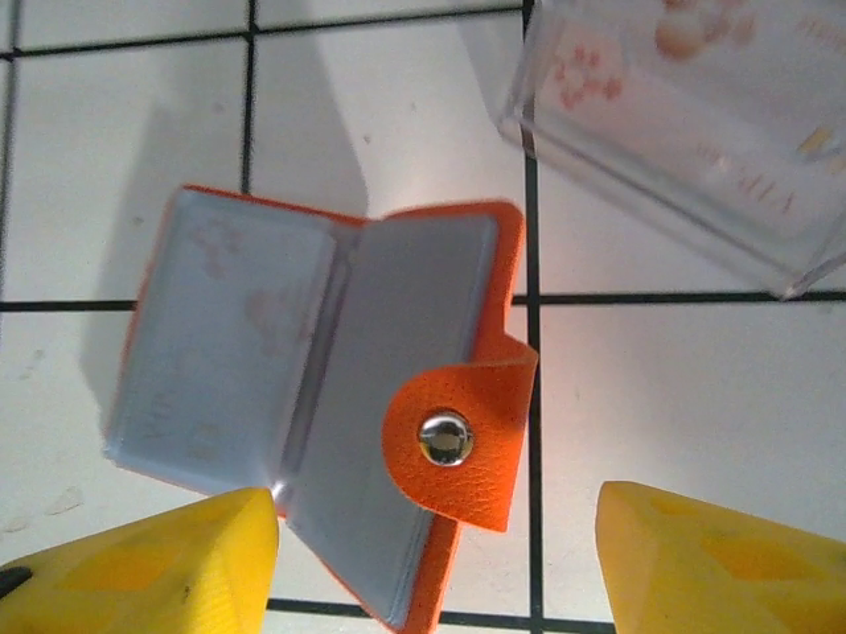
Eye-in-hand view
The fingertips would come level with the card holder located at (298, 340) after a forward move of 7.9 cm.
